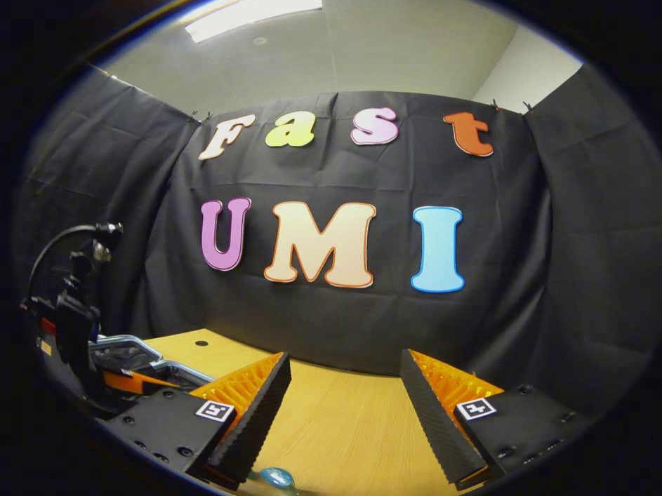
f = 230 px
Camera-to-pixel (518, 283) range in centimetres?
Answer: 56.3 cm.
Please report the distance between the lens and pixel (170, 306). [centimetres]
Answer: 89.9 cm.
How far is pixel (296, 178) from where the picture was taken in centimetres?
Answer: 83.0 cm.
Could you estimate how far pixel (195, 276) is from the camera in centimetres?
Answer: 86.6 cm.
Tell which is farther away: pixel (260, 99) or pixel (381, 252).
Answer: Pixel (260, 99).
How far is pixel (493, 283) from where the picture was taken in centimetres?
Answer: 58.9 cm.
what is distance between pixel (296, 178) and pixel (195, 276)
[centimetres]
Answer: 64.8 cm.
